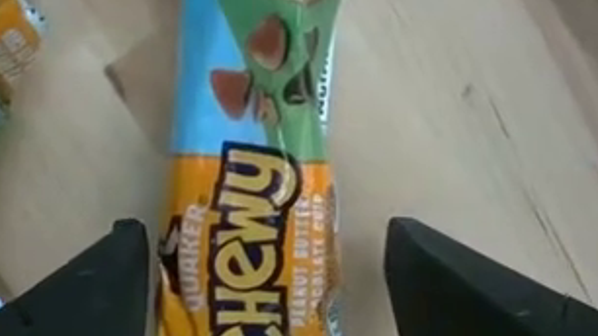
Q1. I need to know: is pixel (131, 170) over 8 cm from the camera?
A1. yes

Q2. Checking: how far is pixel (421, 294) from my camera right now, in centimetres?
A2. 9.7

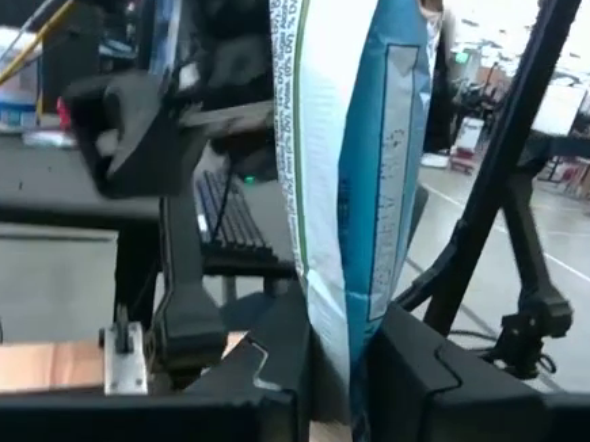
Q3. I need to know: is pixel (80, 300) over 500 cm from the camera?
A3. no

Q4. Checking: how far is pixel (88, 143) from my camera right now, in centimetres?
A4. 22.1

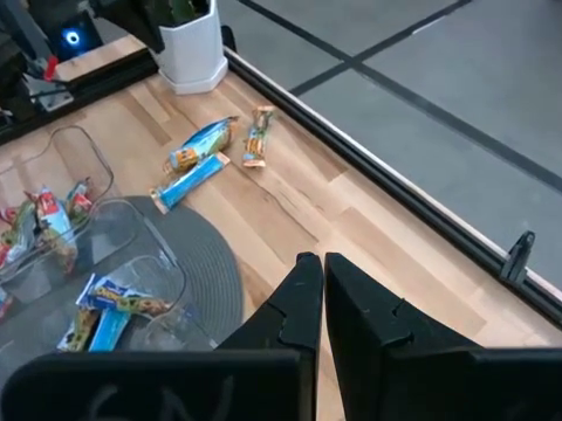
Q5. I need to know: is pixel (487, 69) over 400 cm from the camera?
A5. no

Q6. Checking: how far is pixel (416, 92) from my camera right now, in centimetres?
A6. 196.8

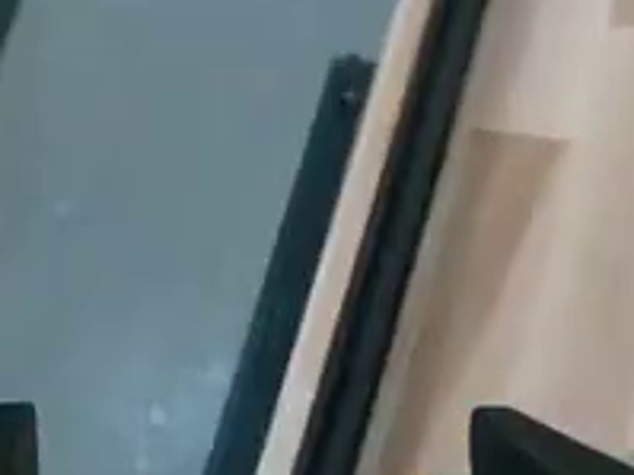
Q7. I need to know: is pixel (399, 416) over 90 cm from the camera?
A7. no

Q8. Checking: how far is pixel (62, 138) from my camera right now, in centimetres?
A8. 163.9

